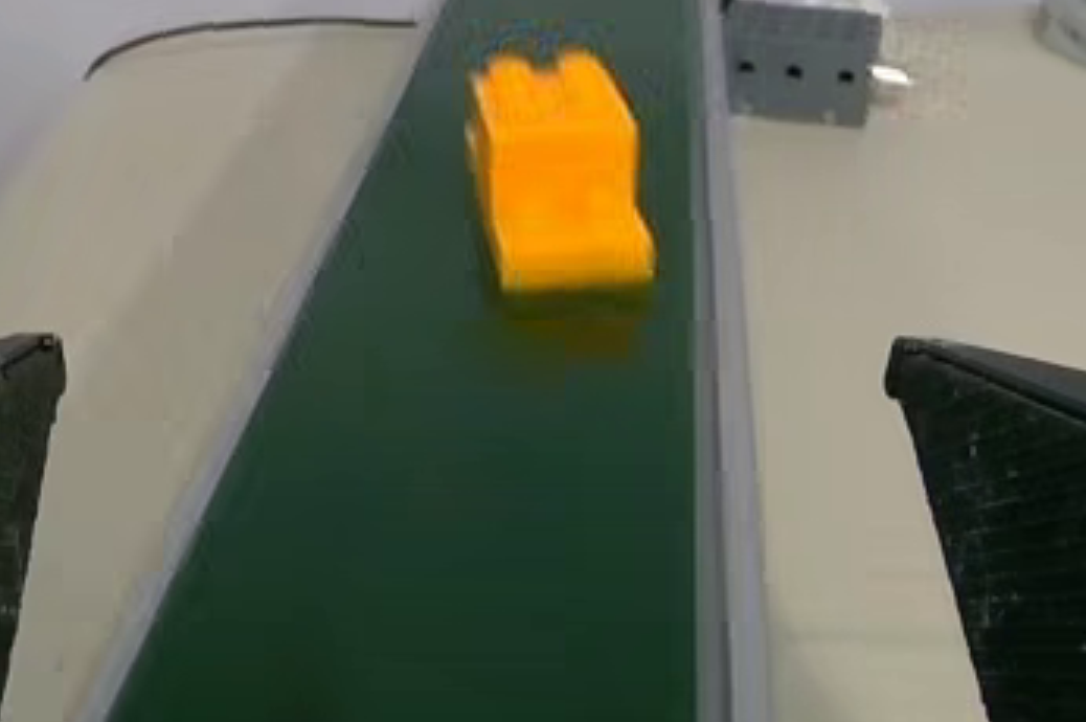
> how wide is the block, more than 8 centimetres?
No
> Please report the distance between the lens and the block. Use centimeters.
24.6 centimetres or so.
